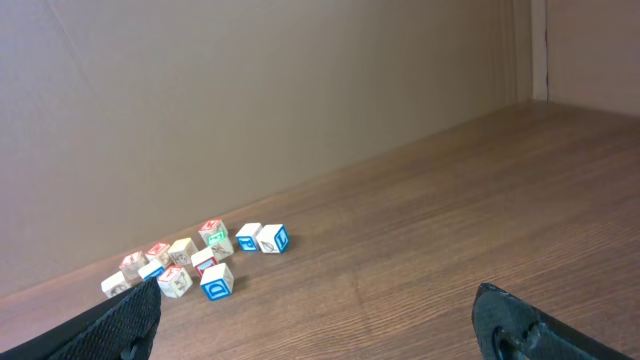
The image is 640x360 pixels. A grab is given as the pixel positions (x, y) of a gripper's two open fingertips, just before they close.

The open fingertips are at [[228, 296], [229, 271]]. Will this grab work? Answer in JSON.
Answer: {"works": true}

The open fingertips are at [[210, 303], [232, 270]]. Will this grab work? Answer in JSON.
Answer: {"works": true}

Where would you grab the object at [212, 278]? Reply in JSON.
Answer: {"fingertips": [[202, 292], [239, 280]]}

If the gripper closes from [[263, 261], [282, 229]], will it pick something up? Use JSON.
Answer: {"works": true}

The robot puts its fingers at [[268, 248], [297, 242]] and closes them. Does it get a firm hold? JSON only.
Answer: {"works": false, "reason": "finger_hits_object"}

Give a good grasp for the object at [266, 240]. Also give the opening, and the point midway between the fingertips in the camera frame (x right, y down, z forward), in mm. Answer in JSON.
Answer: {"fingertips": [[260, 262], [290, 227]], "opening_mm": 78, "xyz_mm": [-58, 94, 467]}

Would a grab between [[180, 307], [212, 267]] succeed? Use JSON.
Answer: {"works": false, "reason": "misses"}

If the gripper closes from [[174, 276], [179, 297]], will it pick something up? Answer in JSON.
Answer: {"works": true}

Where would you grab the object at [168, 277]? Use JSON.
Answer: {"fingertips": [[159, 298], [196, 273]]}

